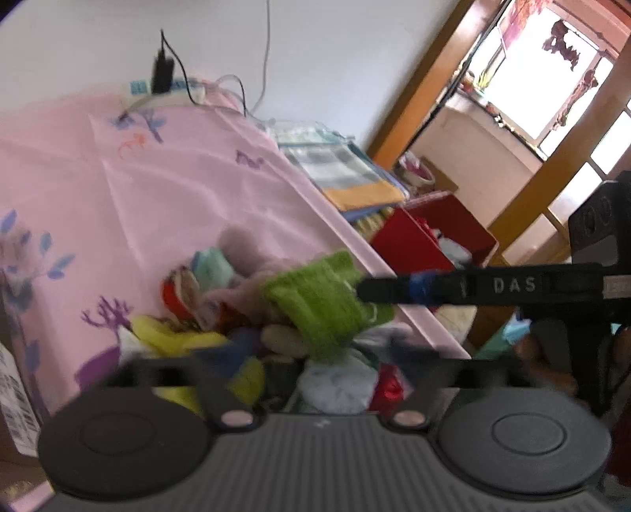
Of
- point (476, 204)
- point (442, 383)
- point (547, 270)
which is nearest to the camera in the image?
point (442, 383)

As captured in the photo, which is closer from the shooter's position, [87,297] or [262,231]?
[87,297]

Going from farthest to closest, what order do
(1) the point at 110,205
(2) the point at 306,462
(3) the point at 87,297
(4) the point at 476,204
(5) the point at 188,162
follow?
(4) the point at 476,204
(5) the point at 188,162
(1) the point at 110,205
(3) the point at 87,297
(2) the point at 306,462

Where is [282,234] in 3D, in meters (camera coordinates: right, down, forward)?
(-0.049, -0.033, 0.350)

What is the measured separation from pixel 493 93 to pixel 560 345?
2.30m

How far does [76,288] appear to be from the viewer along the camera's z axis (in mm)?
201

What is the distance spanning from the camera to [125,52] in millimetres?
368

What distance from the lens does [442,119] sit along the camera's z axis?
201.6 centimetres

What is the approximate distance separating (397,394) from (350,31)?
3.099 feet

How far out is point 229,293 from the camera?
0.683 feet

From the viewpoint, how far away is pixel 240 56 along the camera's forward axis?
567 mm

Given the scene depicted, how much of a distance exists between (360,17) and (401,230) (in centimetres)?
70.8

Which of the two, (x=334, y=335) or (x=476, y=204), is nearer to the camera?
(x=334, y=335)

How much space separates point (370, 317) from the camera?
0.19m

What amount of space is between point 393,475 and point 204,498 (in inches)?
1.30

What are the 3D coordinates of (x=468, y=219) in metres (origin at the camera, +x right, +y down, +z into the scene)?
(0.362, -0.104, 0.667)

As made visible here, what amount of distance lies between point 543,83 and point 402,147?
4.257ft

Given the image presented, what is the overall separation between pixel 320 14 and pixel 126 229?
0.74m

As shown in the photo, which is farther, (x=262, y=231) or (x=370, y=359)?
(x=262, y=231)

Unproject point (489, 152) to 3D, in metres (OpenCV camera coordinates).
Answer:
(1.266, -0.834, 1.870)

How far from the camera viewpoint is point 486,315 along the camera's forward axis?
141.5 centimetres

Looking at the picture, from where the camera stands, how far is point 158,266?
0.26 metres

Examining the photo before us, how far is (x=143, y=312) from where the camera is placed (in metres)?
0.22
